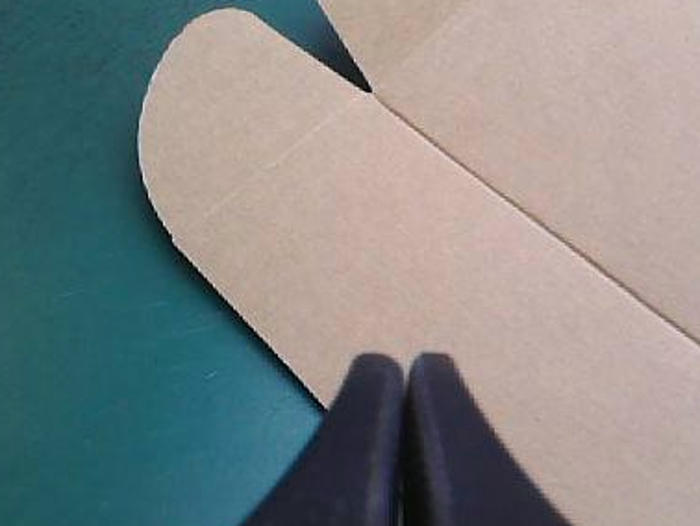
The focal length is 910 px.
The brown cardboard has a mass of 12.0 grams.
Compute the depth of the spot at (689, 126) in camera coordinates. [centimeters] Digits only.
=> 33.6
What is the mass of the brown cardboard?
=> The brown cardboard has a mass of 12.0 grams.
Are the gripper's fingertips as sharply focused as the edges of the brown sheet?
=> No, the fingertips look blurrier than the edges of the brown sheet.
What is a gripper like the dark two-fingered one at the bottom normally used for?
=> It is used for grasping and holding objects.
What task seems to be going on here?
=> Possibly handling or folding cardboard
